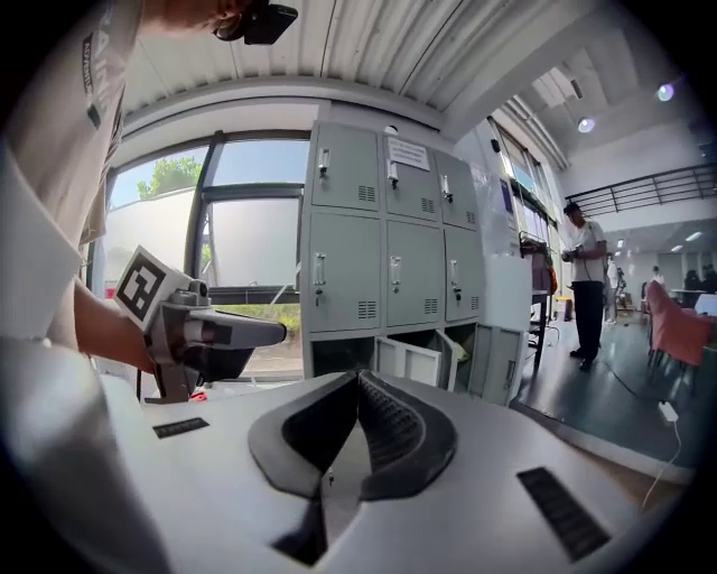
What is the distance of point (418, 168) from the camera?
0.692 m

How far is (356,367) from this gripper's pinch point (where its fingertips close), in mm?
743

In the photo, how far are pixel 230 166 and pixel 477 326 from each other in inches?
86.94

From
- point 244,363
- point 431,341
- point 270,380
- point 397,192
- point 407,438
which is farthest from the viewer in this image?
point 270,380

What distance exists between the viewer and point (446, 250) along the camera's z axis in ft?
2.364

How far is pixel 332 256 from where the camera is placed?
58.4cm

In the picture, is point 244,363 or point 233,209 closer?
point 244,363

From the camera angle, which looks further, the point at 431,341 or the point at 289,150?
the point at 289,150

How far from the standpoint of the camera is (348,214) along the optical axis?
60.1 centimetres

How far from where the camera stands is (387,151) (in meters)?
0.647

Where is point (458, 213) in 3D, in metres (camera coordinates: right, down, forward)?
(0.500, -0.374, 0.753)

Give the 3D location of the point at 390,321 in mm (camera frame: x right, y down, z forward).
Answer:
(117, 133, 644)

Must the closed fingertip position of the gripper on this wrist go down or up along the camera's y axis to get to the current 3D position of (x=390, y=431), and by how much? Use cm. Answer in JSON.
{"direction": "down", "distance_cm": 2.2}

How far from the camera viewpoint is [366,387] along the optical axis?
9.4cm

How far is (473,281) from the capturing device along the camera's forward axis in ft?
2.529

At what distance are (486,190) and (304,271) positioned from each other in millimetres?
1259

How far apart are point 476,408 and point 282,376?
1348 millimetres

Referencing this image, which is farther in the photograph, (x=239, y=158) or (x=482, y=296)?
(x=239, y=158)

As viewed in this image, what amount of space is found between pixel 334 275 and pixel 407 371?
409mm

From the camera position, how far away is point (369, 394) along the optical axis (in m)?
0.091

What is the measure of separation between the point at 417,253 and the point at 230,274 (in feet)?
4.468

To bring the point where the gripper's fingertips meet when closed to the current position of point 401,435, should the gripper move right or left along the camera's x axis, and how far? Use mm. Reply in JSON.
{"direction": "right", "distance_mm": 27}

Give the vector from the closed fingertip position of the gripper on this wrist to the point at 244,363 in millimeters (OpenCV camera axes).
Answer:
(-137, 43, 70)

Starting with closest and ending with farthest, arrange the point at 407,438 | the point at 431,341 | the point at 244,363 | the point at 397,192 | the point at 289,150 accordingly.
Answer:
the point at 407,438 → the point at 244,363 → the point at 397,192 → the point at 431,341 → the point at 289,150

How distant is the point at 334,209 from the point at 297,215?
2.862 ft

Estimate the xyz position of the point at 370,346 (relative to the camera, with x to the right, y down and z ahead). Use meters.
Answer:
(0.044, 0.263, 0.717)

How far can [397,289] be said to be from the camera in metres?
0.653
